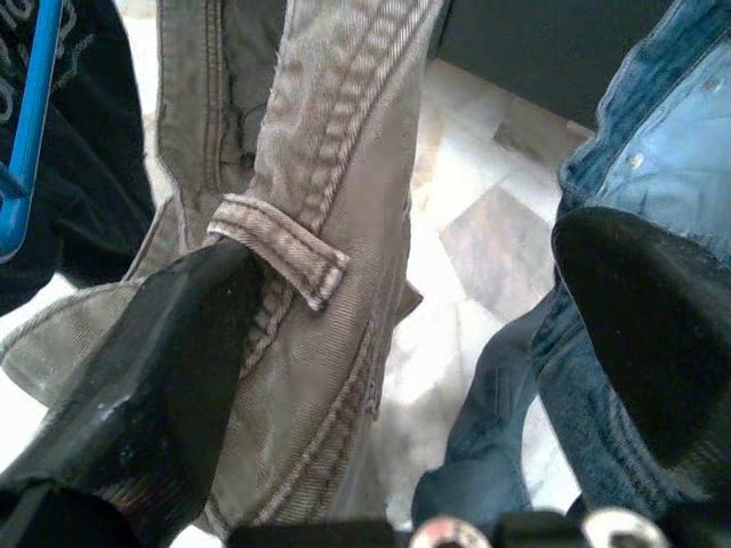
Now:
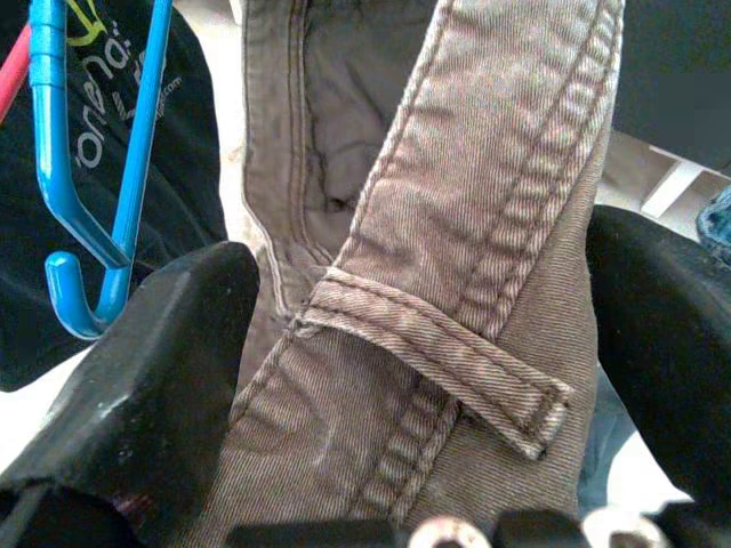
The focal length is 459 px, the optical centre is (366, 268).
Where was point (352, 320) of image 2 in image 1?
[219, 225]
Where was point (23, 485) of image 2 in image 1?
on the gripper
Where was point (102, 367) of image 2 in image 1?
on the gripper
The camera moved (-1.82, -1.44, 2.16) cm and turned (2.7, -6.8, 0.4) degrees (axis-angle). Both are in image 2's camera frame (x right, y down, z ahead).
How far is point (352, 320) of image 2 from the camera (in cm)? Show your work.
Same point in image 1: (219, 225)
Lens distortion: small
With the camera's turn undone = (219, 225) rotated by (-2.7, 6.8, -0.4) degrees = (277, 249)
Disparity in x = 277 - 352 = -75 px
Pixels from centre = 277 - 366 = -89 px
Depth = (focal length * move right - pixels from centre * move ahead) / disparity = (459 * (-1.82) - (-89) * 2.16) / (-75) = (-835.38 - (-192.24)) / (-75) = -643.14 / (-75) = 8.6 cm
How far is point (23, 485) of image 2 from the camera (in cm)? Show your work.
Same point in image 1: it moves with the camera, so can't triangulate
Depth ~ 5.1 cm
